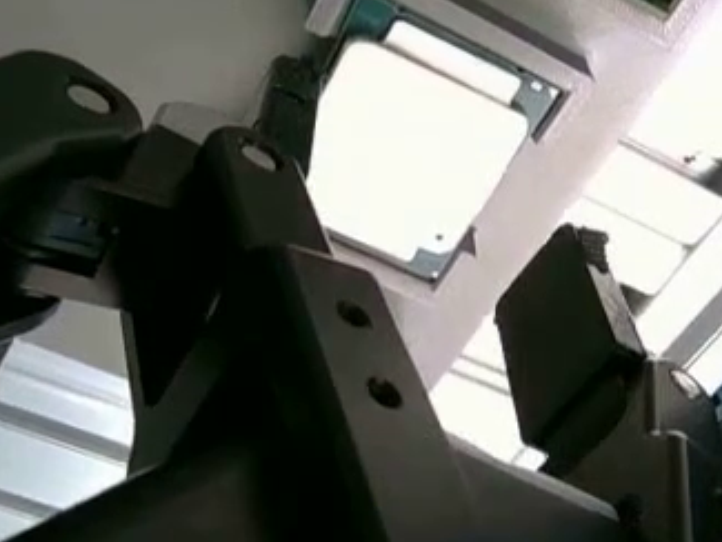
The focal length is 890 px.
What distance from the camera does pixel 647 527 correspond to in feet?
0.310

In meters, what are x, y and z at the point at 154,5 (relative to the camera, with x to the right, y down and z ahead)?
(-0.042, -0.054, 0.186)

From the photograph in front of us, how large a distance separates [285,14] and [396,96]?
30 millimetres

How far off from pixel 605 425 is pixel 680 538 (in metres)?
0.036

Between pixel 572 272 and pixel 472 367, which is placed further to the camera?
pixel 472 367

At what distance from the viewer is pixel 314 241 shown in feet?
0.346

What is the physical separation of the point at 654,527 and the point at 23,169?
0.077 m

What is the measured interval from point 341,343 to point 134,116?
0.046 meters

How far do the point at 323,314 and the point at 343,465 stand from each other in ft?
0.064

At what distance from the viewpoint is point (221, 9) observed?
18.6 cm

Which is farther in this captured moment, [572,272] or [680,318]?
[680,318]

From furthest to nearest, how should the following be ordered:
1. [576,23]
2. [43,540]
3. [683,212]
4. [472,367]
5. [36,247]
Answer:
[472,367] > [683,212] > [576,23] > [36,247] > [43,540]

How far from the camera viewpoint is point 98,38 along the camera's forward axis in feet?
0.624

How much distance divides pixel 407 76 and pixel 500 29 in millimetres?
20

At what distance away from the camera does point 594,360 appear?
133 millimetres

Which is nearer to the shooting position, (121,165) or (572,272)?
(121,165)

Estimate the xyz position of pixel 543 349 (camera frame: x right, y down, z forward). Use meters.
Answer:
(0.030, 0.013, 0.146)

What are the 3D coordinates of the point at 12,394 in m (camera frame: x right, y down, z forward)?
(-0.102, 0.036, 0.257)

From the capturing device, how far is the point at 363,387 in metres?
0.082

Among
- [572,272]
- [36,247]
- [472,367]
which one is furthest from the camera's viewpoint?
[472,367]

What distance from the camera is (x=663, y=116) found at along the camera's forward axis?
20.4 cm

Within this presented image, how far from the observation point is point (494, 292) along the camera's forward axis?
0.732ft

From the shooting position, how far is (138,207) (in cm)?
10.6
